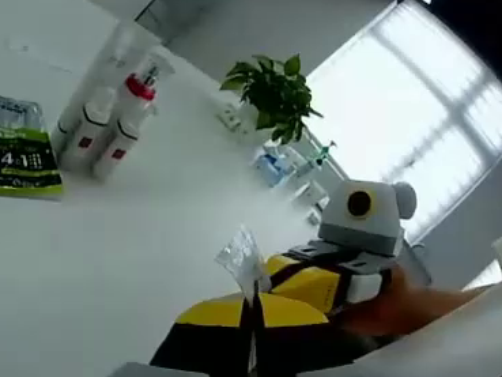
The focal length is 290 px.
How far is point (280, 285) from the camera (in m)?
0.16
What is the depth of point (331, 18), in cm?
245.8
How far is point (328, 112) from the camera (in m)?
2.47
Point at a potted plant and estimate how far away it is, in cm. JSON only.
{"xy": [272, 86], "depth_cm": 100.3}
